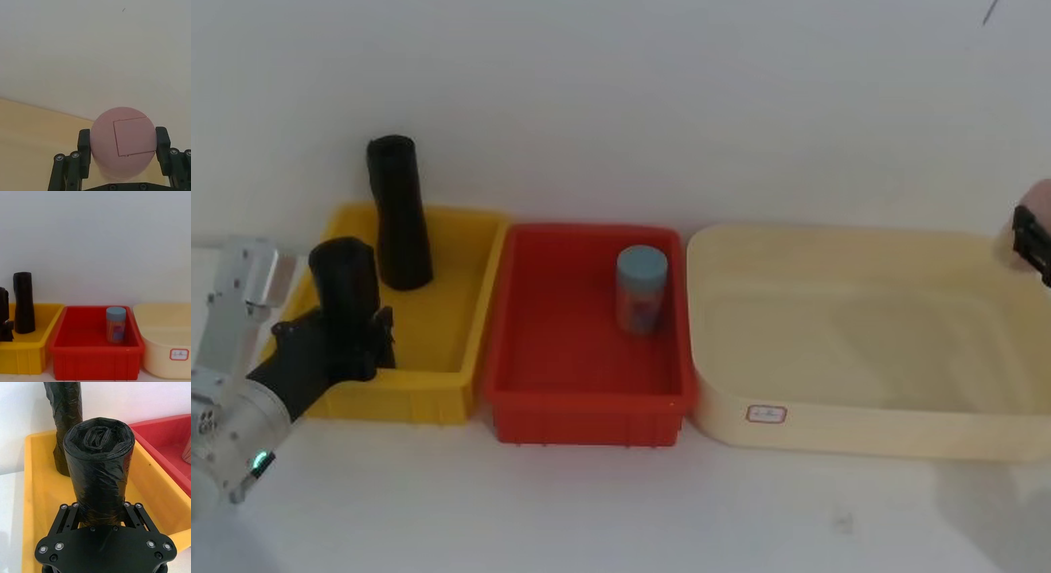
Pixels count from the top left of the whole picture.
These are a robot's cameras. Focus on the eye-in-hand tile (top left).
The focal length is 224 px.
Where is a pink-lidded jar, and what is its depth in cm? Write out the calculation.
Location: (120, 157)
Edges: (123, 107), (123, 179)
Apparent size = 179 - 107 = 72 px
Physical size ~ 5.3 cm
Depth = focal length * physical size / apparent size = 224 * 5.3 / 72 = 16.5 cm
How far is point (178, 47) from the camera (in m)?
0.29
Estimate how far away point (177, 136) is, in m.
0.38
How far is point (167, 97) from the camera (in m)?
0.34
